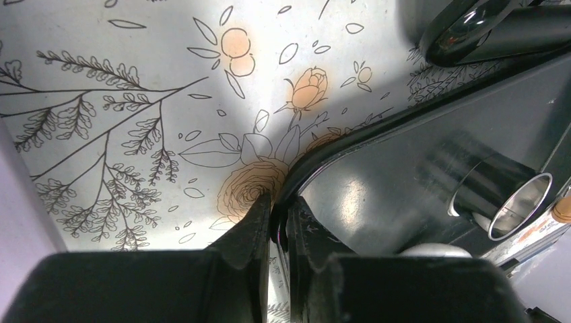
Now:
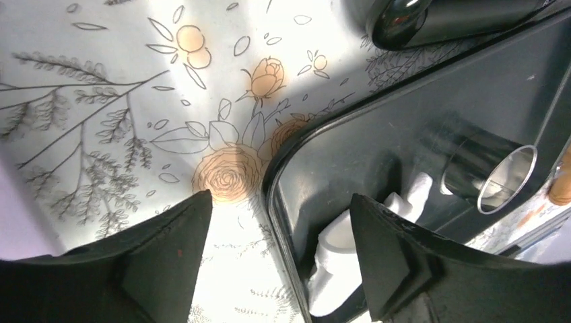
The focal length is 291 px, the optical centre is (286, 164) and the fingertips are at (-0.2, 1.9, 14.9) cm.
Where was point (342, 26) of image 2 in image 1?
[392, 36]
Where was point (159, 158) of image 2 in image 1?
[186, 172]
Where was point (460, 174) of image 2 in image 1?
[470, 197]
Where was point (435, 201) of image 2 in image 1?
[442, 222]
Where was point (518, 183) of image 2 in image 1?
[526, 208]
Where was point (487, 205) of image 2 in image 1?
[494, 230]
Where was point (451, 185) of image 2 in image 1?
[459, 207]
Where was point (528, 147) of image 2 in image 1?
[545, 174]
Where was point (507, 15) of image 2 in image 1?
[562, 34]
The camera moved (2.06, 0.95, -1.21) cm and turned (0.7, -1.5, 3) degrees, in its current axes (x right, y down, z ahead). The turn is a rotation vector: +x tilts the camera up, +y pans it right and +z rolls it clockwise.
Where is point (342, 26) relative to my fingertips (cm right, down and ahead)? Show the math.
Same point in image 1: (392, 36)
Lens distortion: small
Corrected for the turn = (392, 36) rotated by (-0.7, 1.5, -3) degrees = (393, 33)
Shift in x = 393 - 342 = 51 px
Pixels from centre = 393 - 286 = 107 px
Depth = (focal length · move right - pixels from centre · move ahead) / shift = (291 · 2.06 - 107 · (-1.21)) / 51 = (599.46 - (-129.47)) / 51 = 728.93 / 51 = 14.3 cm
Right of the camera = (x - centre x) · depth / focal length = (342 - 286) · 14.3 / 291 = 2.8 cm
Down from the camera = (y - centre y) · depth / focal length = (26 - 164) · 14.3 / 291 = -6.8 cm
From the fingertips = (right, down, depth) - fingertips = (2.8, -6.8, 14.3) - (-0.2, 1.9, 14.9) = (3.0, -8.7, -0.6) cm
Is that point where the fingertips would close? no
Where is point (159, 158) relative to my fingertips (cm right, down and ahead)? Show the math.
Same point in image 1: (186, 172)
Lens distortion: small
Corrected for the turn = (186, 172) rotated by (-0.7, 1.5, -3) degrees = (195, 180)
Shift in x = 195 - 159 = 36 px
Pixels from centre = 195 - 286 = -91 px
Depth = (focal length · move right - pixels from centre · move ahead) / shift = (291 · 2.06 - (-91) · (-1.21)) / 36 = (599.46 - 110.11) / 36 = 489.35 / 36 = 13.6 cm
Right of the camera = (x - centre x) · depth / focal length = (159 - 286) · 13.6 / 291 = -5.9 cm
Down from the camera = (y - centre y) · depth / focal length = (158 - 164) · 13.6 / 291 = -0.3 cm
From the fingertips = (right, down, depth) - fingertips = (-5.9, -0.3, 13.6) - (-0.2, 1.9, 14.9) = (-5.7, -2.2, -1.3) cm
Is that point where the fingertips would close? no
